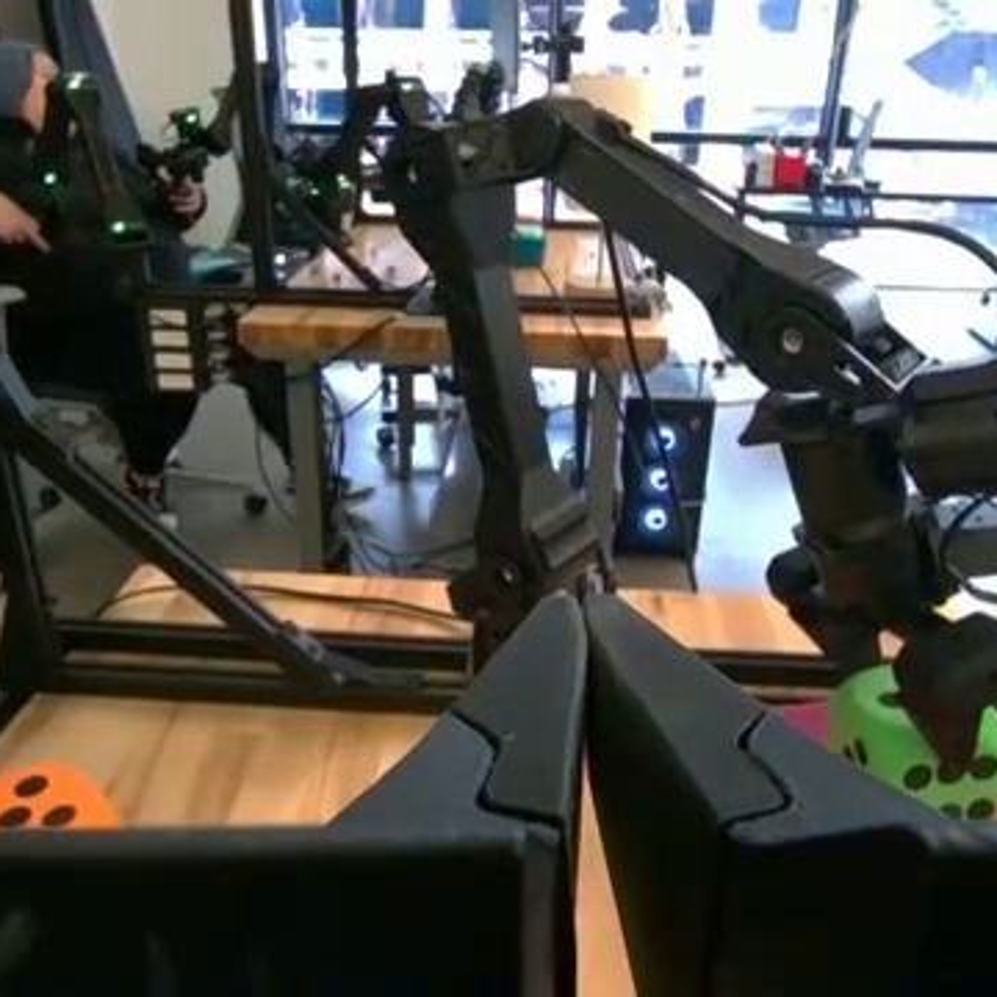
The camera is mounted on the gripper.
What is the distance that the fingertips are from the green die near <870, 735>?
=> 41.9 cm
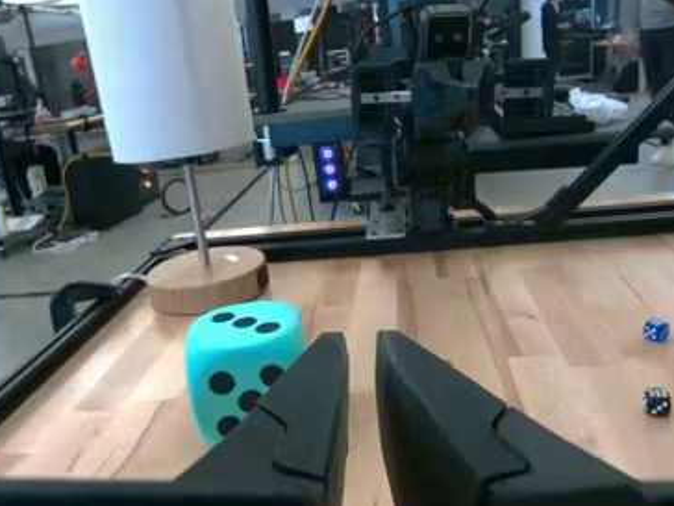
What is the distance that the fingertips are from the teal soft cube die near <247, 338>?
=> 28.9 cm
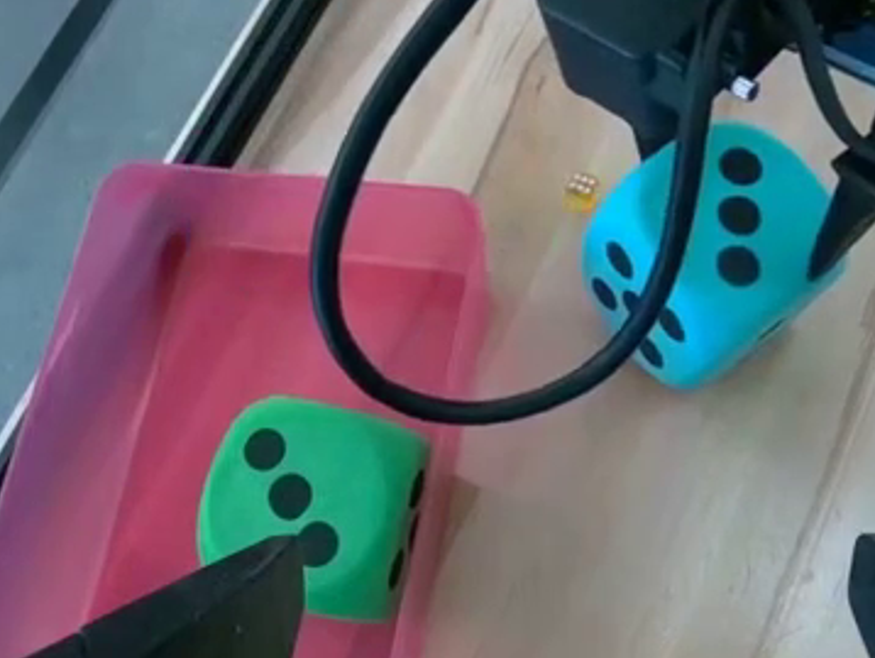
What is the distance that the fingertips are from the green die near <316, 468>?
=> 21.1 cm
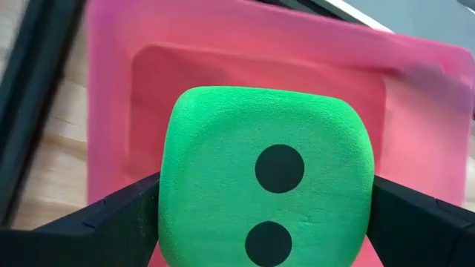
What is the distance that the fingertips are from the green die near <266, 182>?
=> 2.7 cm
